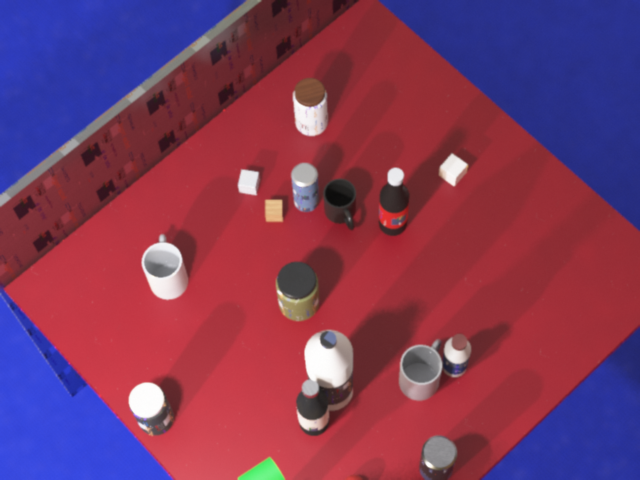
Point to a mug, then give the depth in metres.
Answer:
[165, 270], 2.774 metres

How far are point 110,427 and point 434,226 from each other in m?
1.142

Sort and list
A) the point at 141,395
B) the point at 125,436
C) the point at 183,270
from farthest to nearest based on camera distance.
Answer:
1. the point at 125,436
2. the point at 183,270
3. the point at 141,395

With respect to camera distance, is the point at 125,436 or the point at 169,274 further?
the point at 125,436

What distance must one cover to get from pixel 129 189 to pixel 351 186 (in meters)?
0.482

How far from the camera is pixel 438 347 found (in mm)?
2645

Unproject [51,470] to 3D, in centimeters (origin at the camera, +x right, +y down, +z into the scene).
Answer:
(-68.8, 59.1, 341.2)

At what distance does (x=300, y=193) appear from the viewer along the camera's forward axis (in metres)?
2.737

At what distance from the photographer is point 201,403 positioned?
104.85 inches

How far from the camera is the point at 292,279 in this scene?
262.1cm

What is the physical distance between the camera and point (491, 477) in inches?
132.88

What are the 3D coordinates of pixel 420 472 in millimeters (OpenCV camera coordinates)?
(195, 452, 2587)

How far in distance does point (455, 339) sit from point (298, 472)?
40.4cm

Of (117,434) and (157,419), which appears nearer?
(157,419)

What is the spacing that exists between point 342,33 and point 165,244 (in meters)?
0.673

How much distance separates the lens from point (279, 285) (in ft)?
8.584

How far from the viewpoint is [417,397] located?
2.636 metres

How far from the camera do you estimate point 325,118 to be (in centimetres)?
285.6
